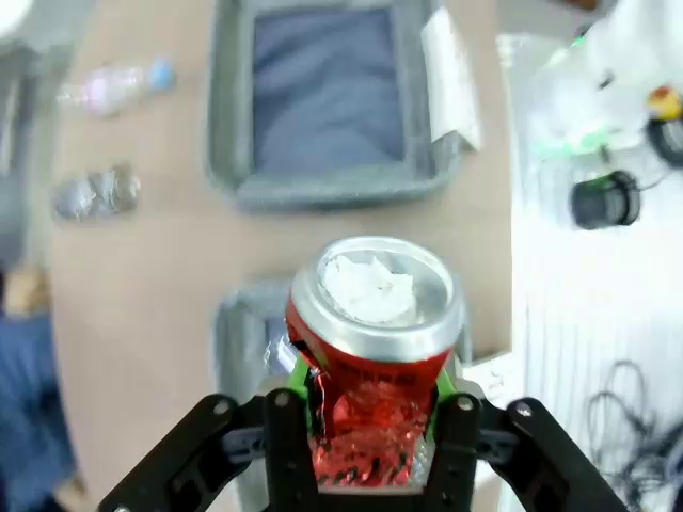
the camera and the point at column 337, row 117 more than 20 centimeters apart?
yes

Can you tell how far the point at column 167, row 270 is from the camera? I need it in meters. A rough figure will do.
about 0.42 meters

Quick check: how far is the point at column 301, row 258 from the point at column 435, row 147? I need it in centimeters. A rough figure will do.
about 18 centimeters

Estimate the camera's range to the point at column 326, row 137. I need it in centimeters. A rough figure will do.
about 40 centimeters

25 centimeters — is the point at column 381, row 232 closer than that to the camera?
no

